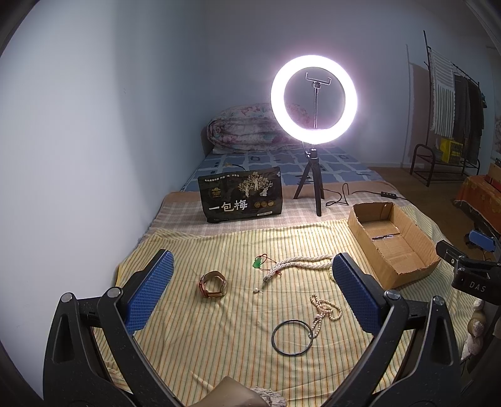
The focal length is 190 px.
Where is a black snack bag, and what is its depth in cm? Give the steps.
Location: (235, 195)
Edges: (201, 200), (281, 189)
Size in the image = √((281 − 201)² + (200 − 189)²) = 81 px
Actual size ≈ 23.5 cm
Depth = focal length × actual size ÷ size in the image = 190 × 23.5 ÷ 81 = 55.1 cm
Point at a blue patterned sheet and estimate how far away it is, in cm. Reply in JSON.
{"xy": [340, 167], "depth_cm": 98.1}
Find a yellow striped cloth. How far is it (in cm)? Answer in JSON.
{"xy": [195, 339], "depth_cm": 25.5}
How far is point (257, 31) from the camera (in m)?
1.222
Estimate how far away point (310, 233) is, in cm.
49.3
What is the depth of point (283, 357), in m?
0.225
